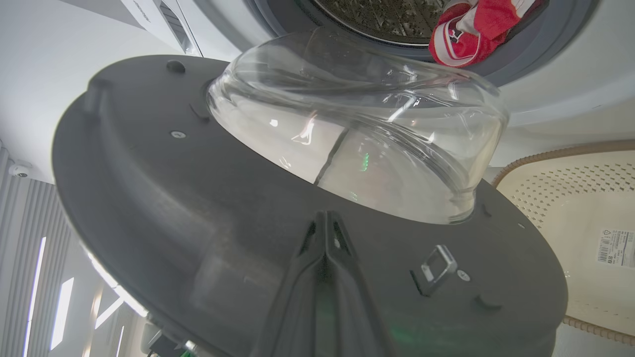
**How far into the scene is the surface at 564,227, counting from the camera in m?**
0.373 m

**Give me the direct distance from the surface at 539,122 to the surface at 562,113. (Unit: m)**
0.032 m

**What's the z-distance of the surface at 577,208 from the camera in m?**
0.369 m

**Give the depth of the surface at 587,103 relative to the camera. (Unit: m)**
0.276 m

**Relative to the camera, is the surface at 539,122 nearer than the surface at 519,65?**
No

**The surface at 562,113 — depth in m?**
0.307 m

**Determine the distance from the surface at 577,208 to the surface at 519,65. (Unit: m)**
0.263 m

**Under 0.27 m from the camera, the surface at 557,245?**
No

